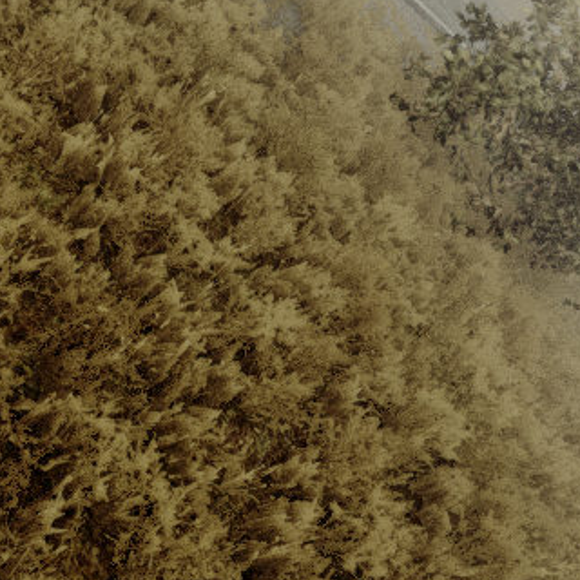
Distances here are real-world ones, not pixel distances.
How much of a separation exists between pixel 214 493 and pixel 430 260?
378cm

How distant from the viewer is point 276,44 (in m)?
6.17

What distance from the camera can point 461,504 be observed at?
4927 mm

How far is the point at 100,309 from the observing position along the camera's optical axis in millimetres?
2532

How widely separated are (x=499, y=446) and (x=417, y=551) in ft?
4.67

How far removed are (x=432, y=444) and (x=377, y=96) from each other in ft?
14.5

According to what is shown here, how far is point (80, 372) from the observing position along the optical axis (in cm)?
294

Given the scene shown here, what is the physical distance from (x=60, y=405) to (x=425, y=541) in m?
3.38

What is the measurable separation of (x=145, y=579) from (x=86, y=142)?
236 centimetres

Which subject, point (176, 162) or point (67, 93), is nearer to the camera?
point (67, 93)

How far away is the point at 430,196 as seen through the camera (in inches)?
303

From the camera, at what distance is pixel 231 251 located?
428 centimetres

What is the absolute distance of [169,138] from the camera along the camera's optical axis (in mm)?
3939

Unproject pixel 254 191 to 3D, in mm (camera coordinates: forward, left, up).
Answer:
(4649, 285, 821)

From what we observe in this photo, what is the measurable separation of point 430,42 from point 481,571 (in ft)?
32.5

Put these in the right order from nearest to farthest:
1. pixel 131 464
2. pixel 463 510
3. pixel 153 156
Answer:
pixel 131 464, pixel 153 156, pixel 463 510

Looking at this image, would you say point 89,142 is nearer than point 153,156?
Yes

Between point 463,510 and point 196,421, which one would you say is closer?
point 196,421

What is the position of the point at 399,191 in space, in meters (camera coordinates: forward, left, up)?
(6.81, -1.31, 1.21)

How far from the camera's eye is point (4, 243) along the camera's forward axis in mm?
2920

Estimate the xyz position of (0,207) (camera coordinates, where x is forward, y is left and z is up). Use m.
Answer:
(2.90, 1.45, 0.43)

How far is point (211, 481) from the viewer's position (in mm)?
3652

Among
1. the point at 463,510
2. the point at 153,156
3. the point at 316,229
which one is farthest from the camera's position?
the point at 316,229
